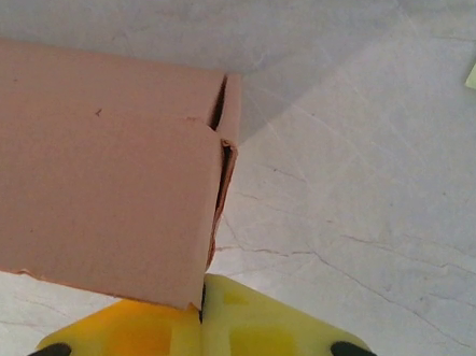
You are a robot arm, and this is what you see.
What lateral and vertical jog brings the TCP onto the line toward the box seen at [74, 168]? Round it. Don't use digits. Three centimetres to the left and two centimetres up.
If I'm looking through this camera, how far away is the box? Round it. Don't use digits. Ten centimetres.
